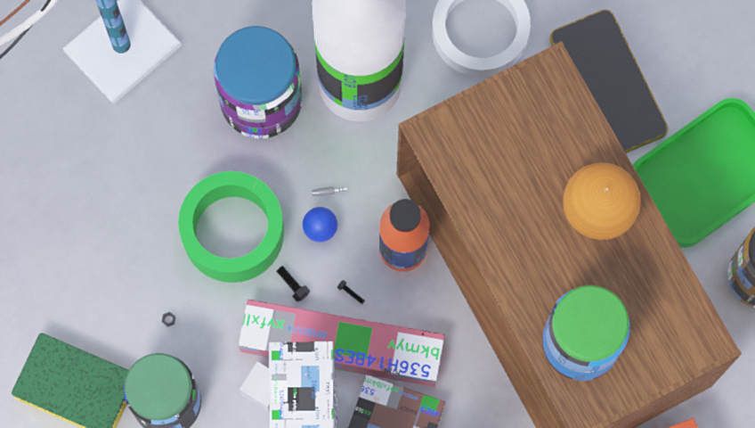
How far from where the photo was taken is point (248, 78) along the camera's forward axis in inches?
83.45

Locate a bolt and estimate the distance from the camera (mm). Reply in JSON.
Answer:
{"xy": [350, 292], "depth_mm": 2187}

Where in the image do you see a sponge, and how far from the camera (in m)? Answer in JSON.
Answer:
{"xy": [71, 384], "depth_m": 2.137}

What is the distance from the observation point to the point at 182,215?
2.164m

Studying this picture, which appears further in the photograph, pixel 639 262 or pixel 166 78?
pixel 166 78

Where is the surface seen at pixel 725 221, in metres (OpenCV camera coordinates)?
(0.354, 0.008, 2.197)

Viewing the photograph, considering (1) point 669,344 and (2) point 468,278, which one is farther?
(2) point 468,278

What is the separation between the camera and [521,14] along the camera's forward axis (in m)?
2.243

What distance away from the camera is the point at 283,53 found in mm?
2126

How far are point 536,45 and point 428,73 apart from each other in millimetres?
117

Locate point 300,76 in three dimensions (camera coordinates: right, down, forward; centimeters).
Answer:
(-8.0, -14.4, 225.1)

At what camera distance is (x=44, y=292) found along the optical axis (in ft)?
7.197

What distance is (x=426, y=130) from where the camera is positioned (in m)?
2.047

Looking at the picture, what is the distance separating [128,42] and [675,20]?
0.572m

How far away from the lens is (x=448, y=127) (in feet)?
6.719

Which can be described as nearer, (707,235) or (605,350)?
(605,350)

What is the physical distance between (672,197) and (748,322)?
0.489 ft

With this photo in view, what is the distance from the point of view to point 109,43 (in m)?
2.243

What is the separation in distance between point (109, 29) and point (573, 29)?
0.482m
